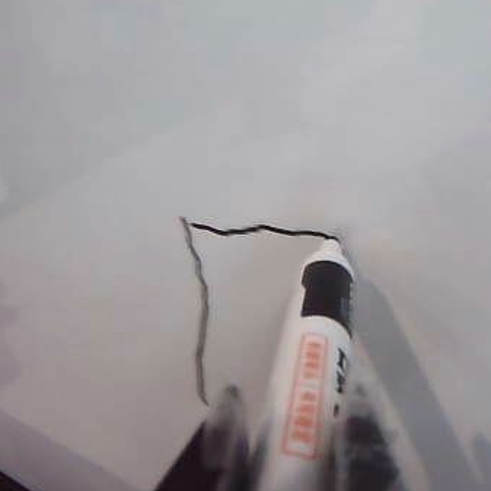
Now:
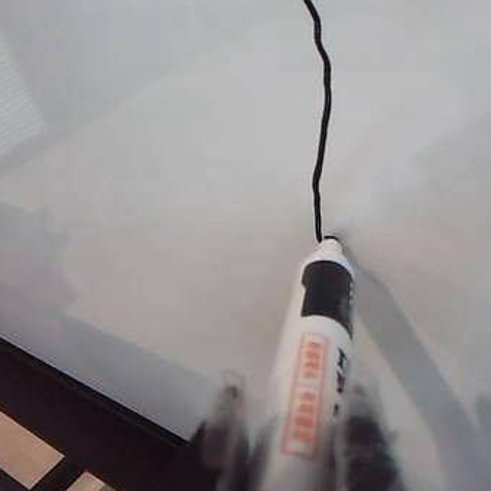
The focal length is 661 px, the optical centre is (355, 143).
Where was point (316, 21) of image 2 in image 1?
[198, 261]
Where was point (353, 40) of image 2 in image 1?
[220, 277]
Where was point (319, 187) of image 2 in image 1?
[203, 361]
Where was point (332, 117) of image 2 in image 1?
[210, 319]
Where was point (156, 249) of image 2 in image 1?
[87, 385]
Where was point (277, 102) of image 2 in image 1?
[175, 302]
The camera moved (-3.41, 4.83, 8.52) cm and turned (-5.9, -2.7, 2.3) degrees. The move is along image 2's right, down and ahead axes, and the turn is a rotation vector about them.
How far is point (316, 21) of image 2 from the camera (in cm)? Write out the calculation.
Match in image 1: (198, 261)
Lens distortion: small
With the camera's turn undone = (198, 261) rotated by (5.9, 2.7, -2.3) degrees = (236, 196)
Shift in y = 196 - 21 = 175 px
Pixels from centre = 196 - 143 = 53 px
Depth = (focal length · move down - pixels from centre · move ahead) / shift = (661 · 4.83 - 53 · 8.52) / 175 = (3192.63 - 451.56) / 175 = 2741.07 / 175 = 15.7 cm
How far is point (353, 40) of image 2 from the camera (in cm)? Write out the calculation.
Match in image 1: (220, 277)
Lens distortion: small
With the camera's turn undone = (220, 277) rotated by (5.9, 2.7, -2.3) degrees = (258, 211)
Shift in y = 211 - 40 = 171 px
Pixels from centre = 211 - 143 = 68 px
Depth = (focal length · move down - pixels from centre · move ahead) / shift = (661 · 4.83 - 68 · 8.52) / 171 = (3192.63 - 579.36) / 171 = 2613.27 / 171 = 15.3 cm
